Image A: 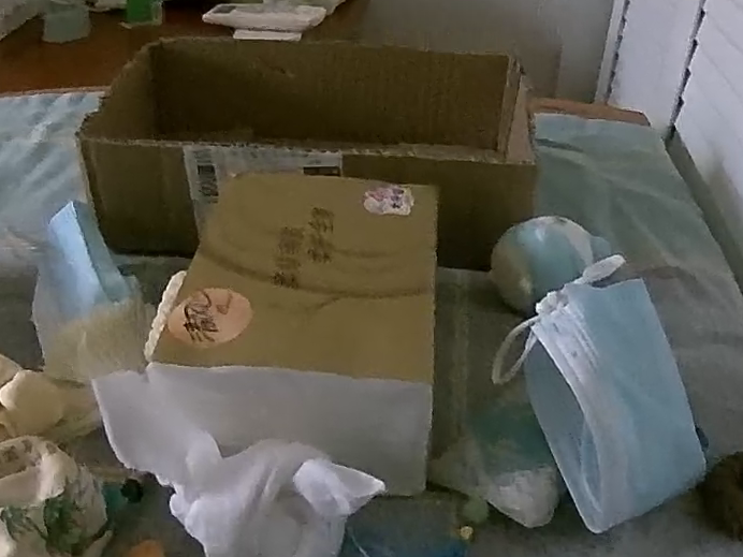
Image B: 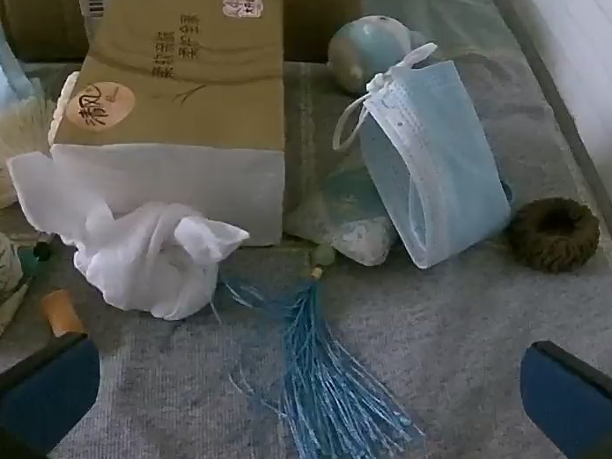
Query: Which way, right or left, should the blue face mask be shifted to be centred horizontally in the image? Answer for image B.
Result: Left
